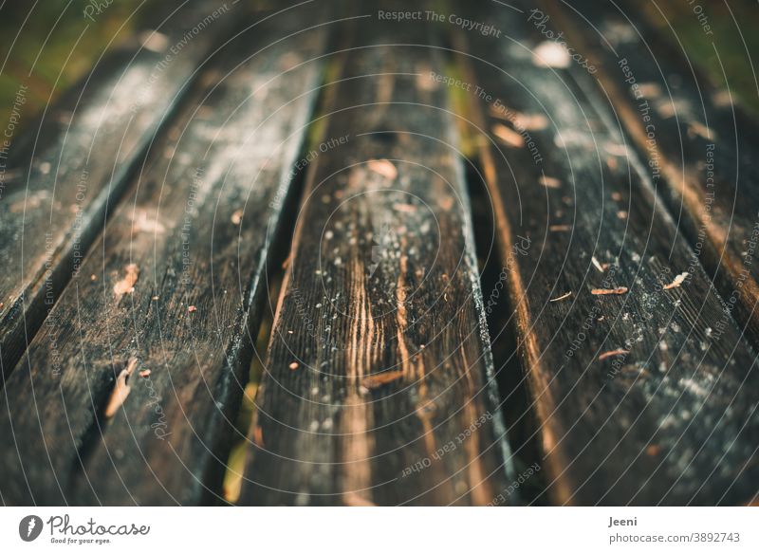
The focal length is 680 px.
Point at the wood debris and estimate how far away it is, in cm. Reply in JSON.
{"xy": [120, 389], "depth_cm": 26.4}
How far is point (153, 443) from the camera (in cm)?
24.7
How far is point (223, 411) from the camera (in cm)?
25.9
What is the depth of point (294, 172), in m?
0.367
